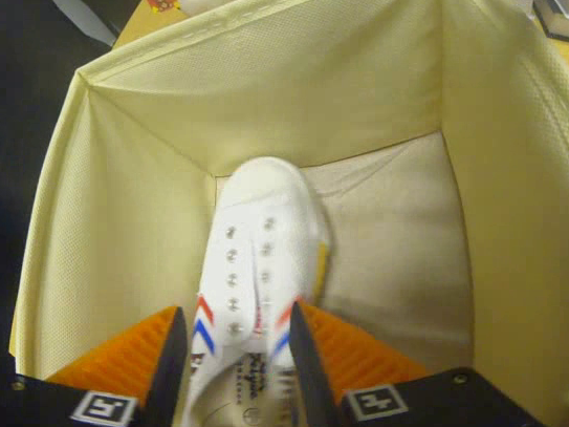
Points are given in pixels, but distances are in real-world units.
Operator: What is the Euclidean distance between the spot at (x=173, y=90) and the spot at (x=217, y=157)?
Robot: 8.4cm
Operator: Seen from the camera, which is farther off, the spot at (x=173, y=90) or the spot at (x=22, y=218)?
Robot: The spot at (x=22, y=218)
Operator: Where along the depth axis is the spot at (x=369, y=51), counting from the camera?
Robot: 14.9cm
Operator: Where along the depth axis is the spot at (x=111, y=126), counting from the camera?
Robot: 16.4cm
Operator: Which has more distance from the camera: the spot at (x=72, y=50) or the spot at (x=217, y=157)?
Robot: The spot at (x=72, y=50)
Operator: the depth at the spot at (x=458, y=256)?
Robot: 21.9cm
